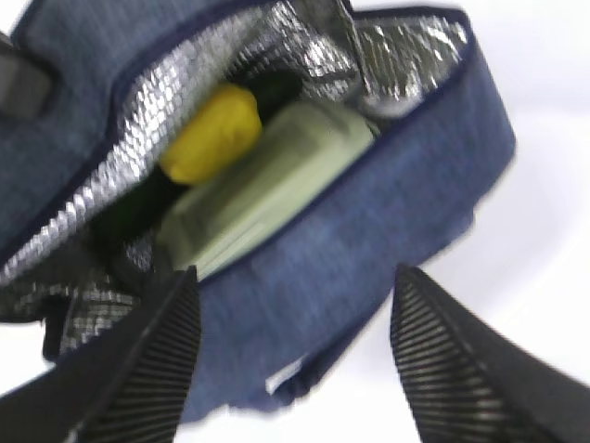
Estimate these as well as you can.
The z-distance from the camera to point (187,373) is 0.11m.
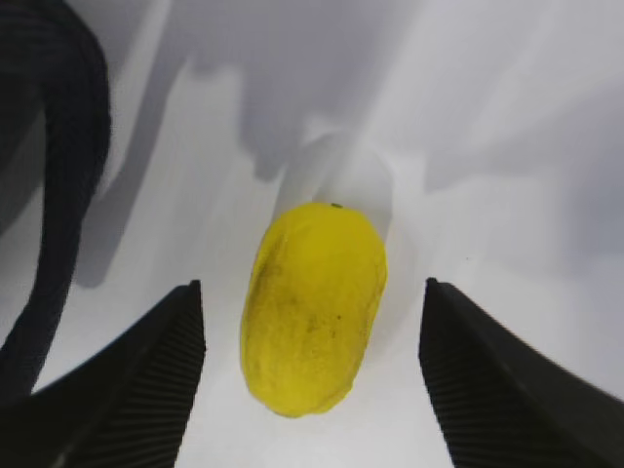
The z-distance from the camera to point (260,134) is 0.18m.
